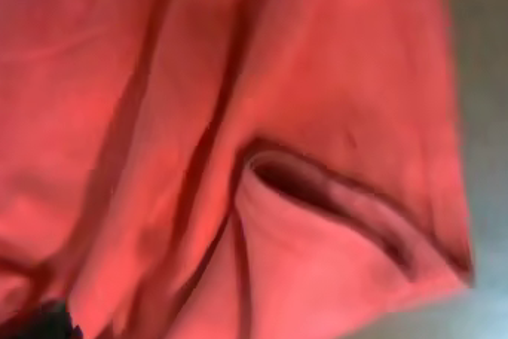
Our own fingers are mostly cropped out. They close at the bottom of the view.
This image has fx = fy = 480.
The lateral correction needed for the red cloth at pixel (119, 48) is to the left.
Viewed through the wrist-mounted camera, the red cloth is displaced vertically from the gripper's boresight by 24 mm up.
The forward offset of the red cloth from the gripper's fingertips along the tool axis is 138 mm.
